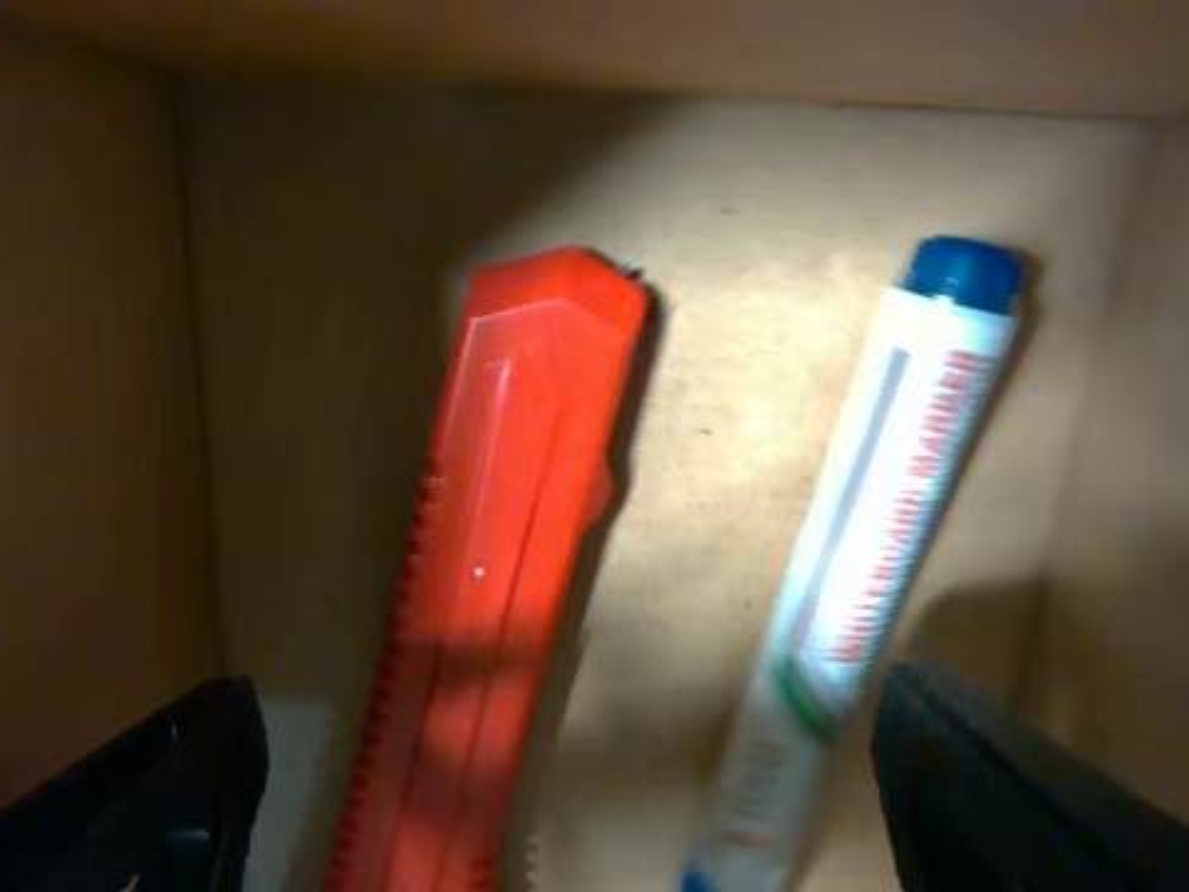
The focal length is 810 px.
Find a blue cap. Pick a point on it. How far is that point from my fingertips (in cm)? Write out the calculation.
Where the fingertips would meet: pixel (553, 737), depth ≈ 9.5 cm
Blue cap: pixel (967, 271), depth ≈ 10.0 cm
Forward = object depth - fingertip depth = 10.0 - 9.5 = 0.5 cm
Right of the fingertips ≈ 5.2 cm
Down from the fingertips ≈ -5.6 cm
Total distance = √(forward² + right² + down²) = √(0.5² + 5.2² + (-5.6)²) = 7.7 cm
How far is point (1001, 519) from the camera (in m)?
0.119
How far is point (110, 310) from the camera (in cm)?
10.1
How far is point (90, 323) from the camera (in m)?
0.098
